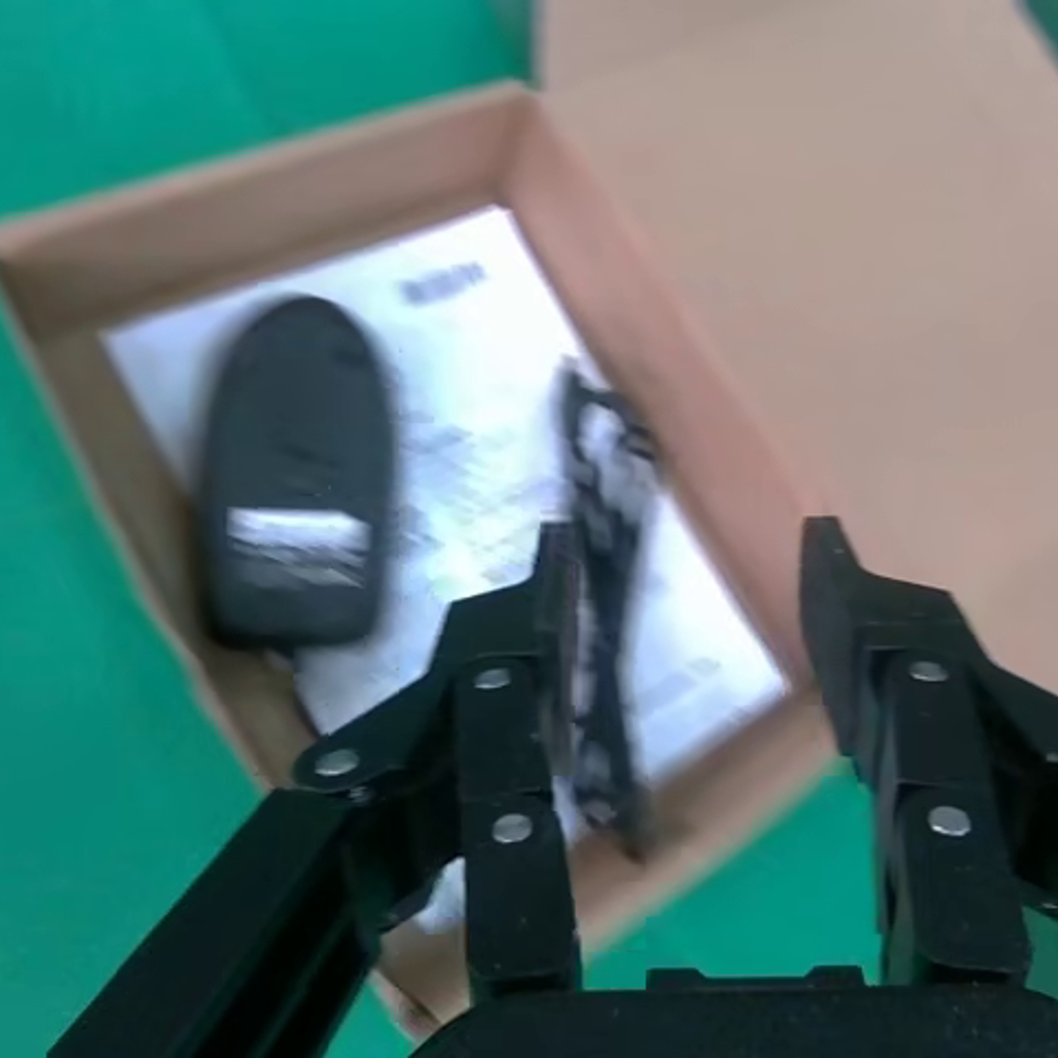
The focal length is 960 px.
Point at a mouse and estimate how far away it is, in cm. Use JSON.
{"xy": [294, 463], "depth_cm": 28.4}
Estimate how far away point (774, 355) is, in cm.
34.0
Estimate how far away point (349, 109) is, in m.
0.372
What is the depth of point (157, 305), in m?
0.321
